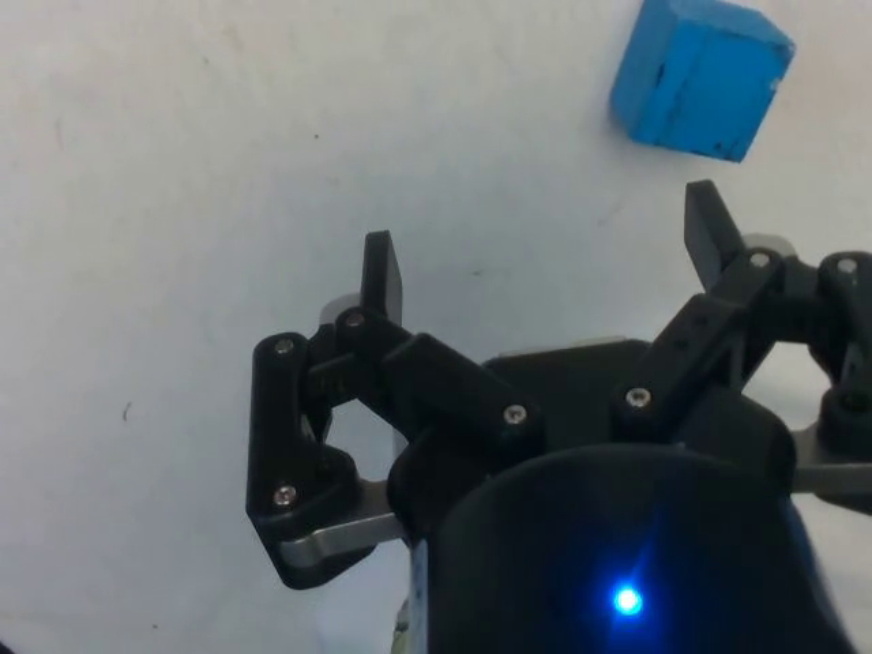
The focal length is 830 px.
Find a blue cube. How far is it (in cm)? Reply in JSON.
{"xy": [703, 67], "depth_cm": 31.7}
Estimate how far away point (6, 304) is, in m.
0.44
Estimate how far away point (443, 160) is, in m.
0.39
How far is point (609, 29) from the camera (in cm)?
35.7
